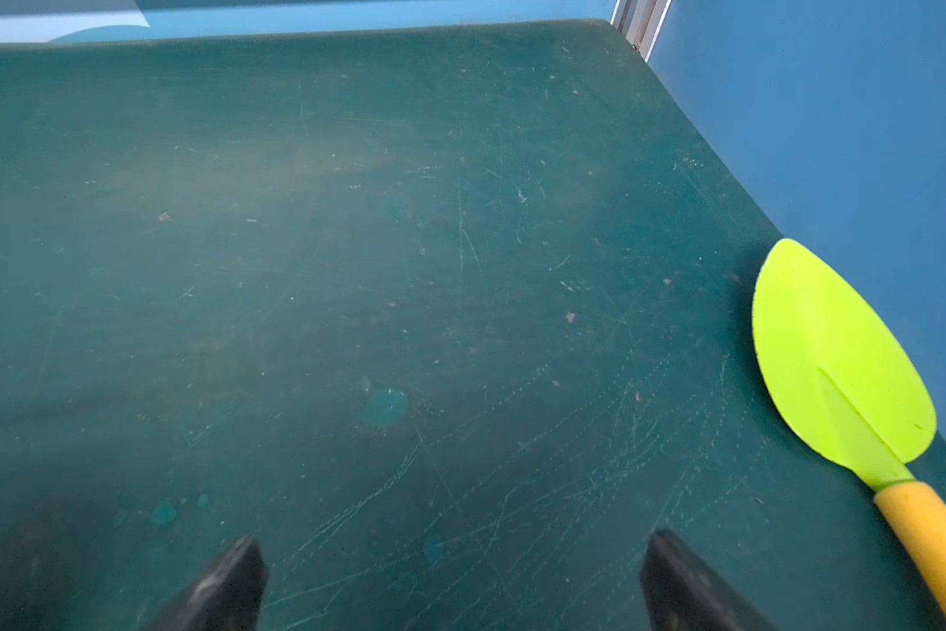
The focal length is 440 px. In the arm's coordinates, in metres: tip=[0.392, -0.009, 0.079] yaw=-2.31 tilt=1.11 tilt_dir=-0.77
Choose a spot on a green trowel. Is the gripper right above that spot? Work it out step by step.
Green trowel: pixel (840, 358)
Spot straight below the gripper: (435, 608)
Error right in the image ≈ 0.192 m
Error up in the image ≈ 0.097 m
Image right, in the arm's axes = (cos(yaw), sin(yaw)) = (cos(-2.31), sin(-2.31)) = (-0.674, -0.739)
Image up, in the arm's axes = (-sin(yaw), cos(yaw)) = (0.739, -0.674)
Move = error right × image right + error up × image up = 0.192 × (-0.674, -0.739) + 0.097 × (0.739, -0.674) = (-0.058, -0.207) m
Goal = tip + move = (0.392, -0.009) + (-0.058, -0.207) = (0.334, -0.216) m
Distance to move = √((-0.058)² + (-0.207)²) = 0.215 m
Lined up (within 0.02 m)? 0.215 ≥ 0.02, so no
